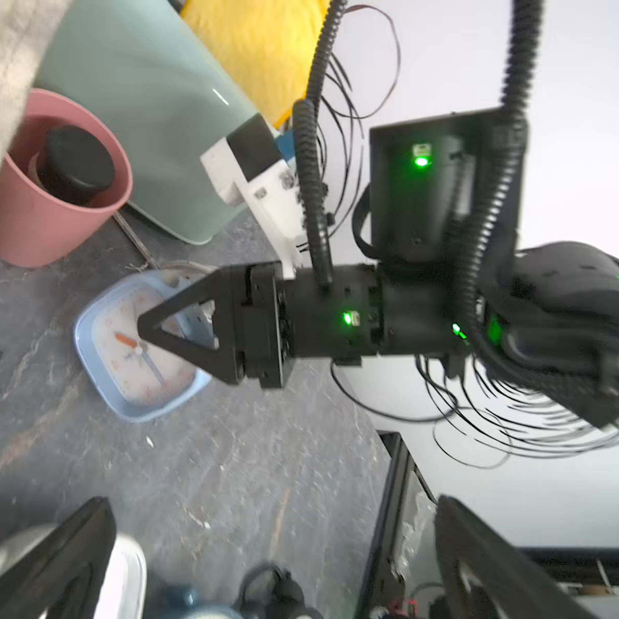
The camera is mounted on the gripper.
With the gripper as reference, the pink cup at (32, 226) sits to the left.
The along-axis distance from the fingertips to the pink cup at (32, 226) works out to fifteen centimetres.
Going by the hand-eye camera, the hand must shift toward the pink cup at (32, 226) up.
